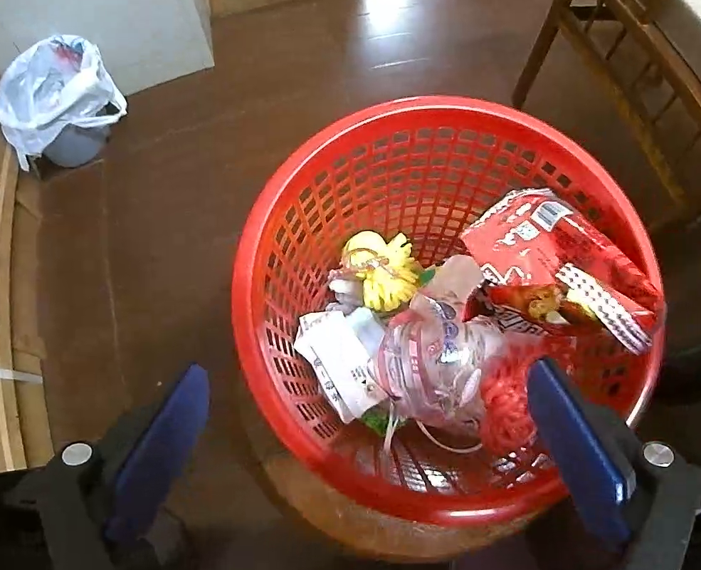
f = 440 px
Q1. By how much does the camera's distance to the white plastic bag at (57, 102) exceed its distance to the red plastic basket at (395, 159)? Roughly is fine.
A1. 408 mm.

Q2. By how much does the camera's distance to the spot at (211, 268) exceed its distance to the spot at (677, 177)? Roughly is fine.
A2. 245 mm.

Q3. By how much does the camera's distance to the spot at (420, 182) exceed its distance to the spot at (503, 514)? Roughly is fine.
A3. 109 mm.

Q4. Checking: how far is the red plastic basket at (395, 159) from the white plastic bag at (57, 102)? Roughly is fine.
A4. 767 mm.

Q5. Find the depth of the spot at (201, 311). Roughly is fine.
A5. 739 mm.

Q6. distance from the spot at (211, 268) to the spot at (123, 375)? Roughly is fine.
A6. 258 mm.

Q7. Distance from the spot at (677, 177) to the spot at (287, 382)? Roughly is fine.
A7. 649 mm.

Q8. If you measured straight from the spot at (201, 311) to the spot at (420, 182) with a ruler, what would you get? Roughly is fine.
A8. 576 mm.

